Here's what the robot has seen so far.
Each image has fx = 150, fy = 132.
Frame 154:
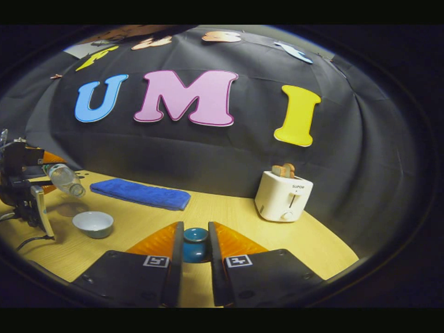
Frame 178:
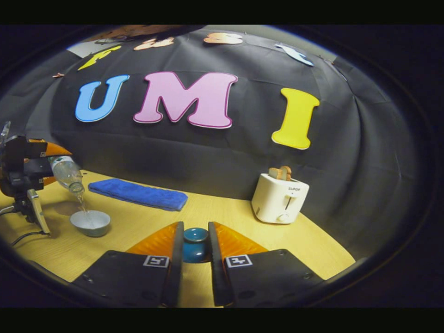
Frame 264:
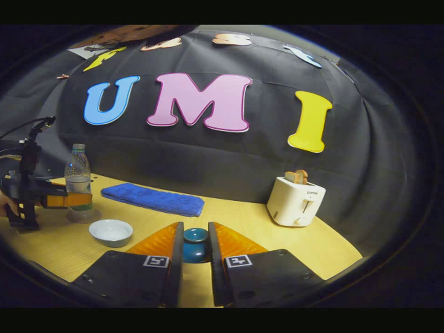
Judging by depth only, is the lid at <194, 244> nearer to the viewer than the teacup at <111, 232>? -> yes
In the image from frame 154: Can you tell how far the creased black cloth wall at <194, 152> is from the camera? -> 56.2 cm
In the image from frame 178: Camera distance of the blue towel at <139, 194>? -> 44.4 cm
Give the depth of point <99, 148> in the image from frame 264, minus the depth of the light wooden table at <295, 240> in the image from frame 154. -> 25.3 cm
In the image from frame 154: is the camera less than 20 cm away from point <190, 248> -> yes
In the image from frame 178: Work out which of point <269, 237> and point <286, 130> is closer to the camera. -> point <269, 237>
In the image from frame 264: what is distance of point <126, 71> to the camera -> 47.7 cm
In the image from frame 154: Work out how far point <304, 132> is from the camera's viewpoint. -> 53.6 cm
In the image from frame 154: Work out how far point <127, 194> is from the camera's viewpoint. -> 40.8 cm
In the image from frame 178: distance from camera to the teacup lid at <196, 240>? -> 11.0 cm
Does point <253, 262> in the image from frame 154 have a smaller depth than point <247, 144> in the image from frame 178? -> yes
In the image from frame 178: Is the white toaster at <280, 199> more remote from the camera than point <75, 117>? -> no
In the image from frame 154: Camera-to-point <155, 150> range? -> 55.4 cm
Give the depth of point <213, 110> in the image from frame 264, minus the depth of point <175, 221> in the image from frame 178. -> 18.1 cm
